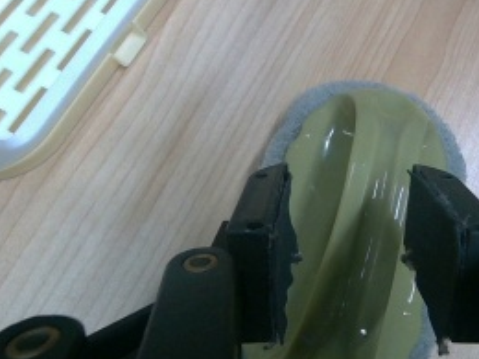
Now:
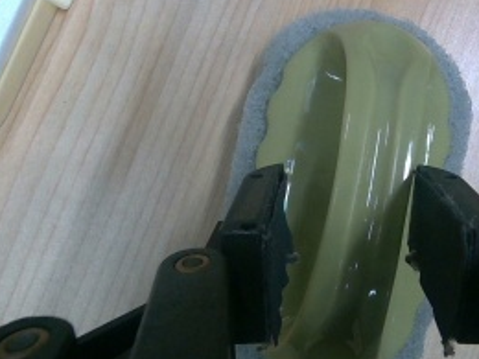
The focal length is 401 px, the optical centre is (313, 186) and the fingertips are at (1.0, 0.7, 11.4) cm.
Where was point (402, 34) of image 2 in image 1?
[406, 100]
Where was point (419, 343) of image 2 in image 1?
out of view
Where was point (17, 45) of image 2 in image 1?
[82, 89]
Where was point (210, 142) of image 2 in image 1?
[232, 184]
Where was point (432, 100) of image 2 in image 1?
[427, 157]
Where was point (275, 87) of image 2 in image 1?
[293, 137]
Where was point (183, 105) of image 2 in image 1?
[211, 151]
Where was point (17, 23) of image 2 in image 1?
[86, 72]
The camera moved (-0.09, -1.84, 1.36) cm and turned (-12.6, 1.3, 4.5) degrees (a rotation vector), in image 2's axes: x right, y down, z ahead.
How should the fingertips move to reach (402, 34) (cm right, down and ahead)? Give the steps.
Same point in image 1: (406, 100)
Lens distortion: small
With the camera's turn undone = (406, 100) rotated by (12.6, -1.3, -4.5) degrees = (392, -5)
Parallax in y = -5 − 34 = -39 px
Pixels from centre = -5 − 186 = -191 px
Depth = (focal length × move down − pixels from centre × move ahead) ÷ parallax = (401 × (-1.84) − (-191) × 1.36) ÷ (-39) = (-737.84 − (-259.76)) ÷ (-39) = -478.08 ÷ (-39) = 12.3 cm
Right of the camera = (x − centre x) × depth ÷ focal length = (402 − 313) × 12.3 ÷ 401 = 2.7 cm
Down from the camera = (y − centre y) × depth ÷ focal length = (34 − 186) × 12.3 ÷ 401 = -4.7 cm
From the fingertips = (right, down, depth) − fingertips = (2.7, -4.7, 12.3) − (1.0, 0.7, 11.4) = (1.7, -5.4, 0.9) cm
Between the fingers? no
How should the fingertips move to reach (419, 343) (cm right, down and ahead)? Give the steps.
Same point in image 1: out of view, so can't triangulate
Estimated depth ≈ 13.5 cm
Right of the camera = (x − centre x) × depth ÷ focal length = (419 − 313) × 13.5 ÷ 401 = 3.6 cm
Down from the camera = (y − centre y) × depth ÷ focal length = (343 − 186) × 13.5 ÷ 401 = 5.3 cm
From the fingertips = (right, down, depth) − fingertips = (3.6, 5.3, 13.5) − (1.0, 0.7, 11.4) = (2.6, 4.6, 2.1) cm
Between the fingers? no
